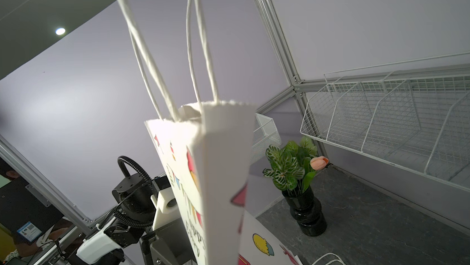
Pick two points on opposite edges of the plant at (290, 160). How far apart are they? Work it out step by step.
Physical size: about 14.6 cm
Opposite edges: (274, 146), (311, 179)
Size in pixels = sqrt((311 - 274)^2 + (179 - 146)^2) = 50 px
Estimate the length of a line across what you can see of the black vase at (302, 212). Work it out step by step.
Physical size: about 10.0 cm
Opposite edges: (292, 216), (321, 205)
Size in pixels = sqrt((321 - 292)^2 + (216 - 205)^2) = 31 px
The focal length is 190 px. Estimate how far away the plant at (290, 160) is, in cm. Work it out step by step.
Depth = focal length * physical size / size in pixels = 190 * 14.6 / 50 = 55.5 cm
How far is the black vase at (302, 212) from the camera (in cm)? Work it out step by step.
Depth = focal length * physical size / size in pixels = 190 * 10.0 / 31 = 61.3 cm
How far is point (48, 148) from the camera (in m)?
0.685
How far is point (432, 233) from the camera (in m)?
0.487
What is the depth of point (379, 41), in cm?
41.2
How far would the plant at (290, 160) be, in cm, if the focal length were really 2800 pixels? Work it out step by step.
Depth = focal length * physical size / size in pixels = 2800 * 14.6 / 50 = 817.6 cm
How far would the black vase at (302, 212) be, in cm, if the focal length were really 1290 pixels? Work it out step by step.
Depth = focal length * physical size / size in pixels = 1290 * 10.0 / 31 = 416.1 cm
